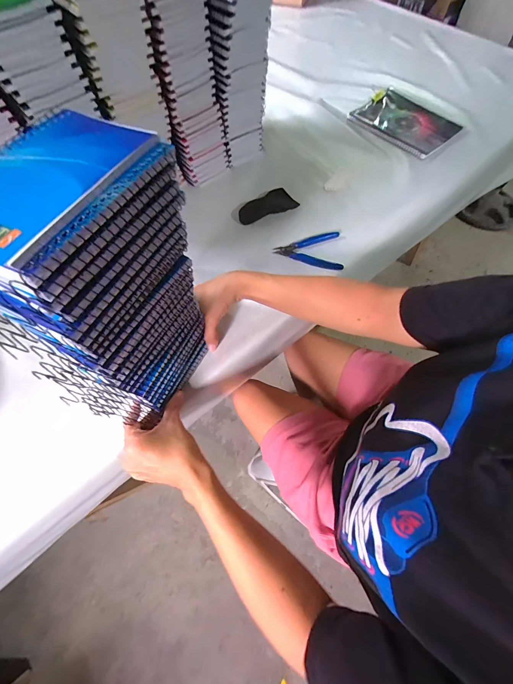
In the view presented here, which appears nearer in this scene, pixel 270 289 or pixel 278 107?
pixel 270 289

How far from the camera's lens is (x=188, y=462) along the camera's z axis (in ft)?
1.02

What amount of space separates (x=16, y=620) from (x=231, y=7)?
1.57m

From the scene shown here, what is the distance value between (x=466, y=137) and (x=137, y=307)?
0.80m

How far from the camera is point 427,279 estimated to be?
1.49 meters

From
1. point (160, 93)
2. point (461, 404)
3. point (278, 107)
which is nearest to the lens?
point (461, 404)

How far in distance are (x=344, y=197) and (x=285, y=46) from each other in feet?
2.08

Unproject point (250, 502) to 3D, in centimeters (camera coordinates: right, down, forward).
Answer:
(-1.9, 55.2, 98.3)

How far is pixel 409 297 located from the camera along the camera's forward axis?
31.1 cm

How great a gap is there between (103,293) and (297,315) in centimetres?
24.9

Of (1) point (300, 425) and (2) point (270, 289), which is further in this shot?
(1) point (300, 425)

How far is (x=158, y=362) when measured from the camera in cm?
32.5

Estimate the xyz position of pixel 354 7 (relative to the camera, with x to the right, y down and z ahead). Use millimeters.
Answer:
(302, -1029, 877)

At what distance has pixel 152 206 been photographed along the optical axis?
217mm

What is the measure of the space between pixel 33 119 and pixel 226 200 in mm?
340

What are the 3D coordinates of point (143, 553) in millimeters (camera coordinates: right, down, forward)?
(-413, 770, 1040)

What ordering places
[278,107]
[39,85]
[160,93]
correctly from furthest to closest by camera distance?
1. [278,107]
2. [160,93]
3. [39,85]

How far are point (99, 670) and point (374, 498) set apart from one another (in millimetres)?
1085

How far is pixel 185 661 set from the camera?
2.814 ft

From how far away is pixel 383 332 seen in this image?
14.01 inches

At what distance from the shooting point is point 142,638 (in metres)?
0.86

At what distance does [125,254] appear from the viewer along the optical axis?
0.21 meters
